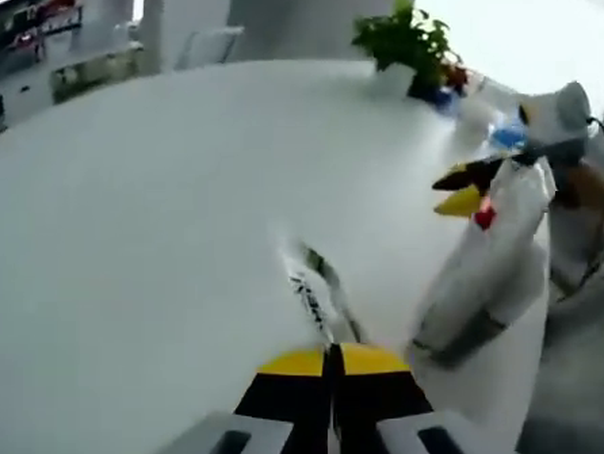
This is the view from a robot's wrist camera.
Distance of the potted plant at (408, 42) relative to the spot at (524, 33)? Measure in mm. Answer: They're about 1501 millimeters apart.
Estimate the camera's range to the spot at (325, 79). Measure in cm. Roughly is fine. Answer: It's about 91 centimeters away.
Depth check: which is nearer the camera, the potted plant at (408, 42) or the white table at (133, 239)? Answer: the white table
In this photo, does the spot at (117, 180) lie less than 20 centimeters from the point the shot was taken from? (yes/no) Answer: no
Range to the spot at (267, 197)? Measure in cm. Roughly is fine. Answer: It's 36 centimeters away.
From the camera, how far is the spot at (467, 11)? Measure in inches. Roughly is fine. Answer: The depth is 54 inches.
